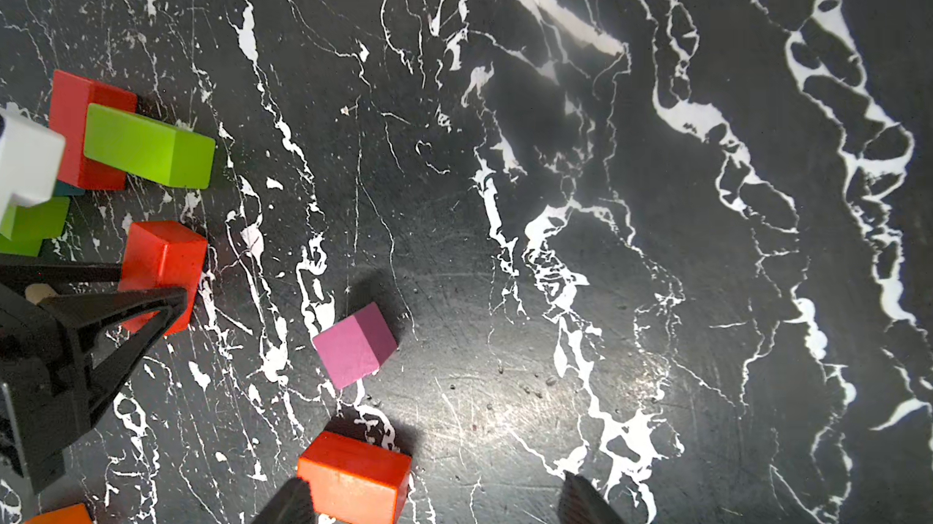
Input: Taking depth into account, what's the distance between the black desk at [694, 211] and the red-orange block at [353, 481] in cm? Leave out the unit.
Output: 21.7
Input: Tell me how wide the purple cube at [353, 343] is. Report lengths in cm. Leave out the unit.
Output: 3.9
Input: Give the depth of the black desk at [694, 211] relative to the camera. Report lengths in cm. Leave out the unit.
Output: 19.8
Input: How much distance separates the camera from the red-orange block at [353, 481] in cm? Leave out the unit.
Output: 22.3
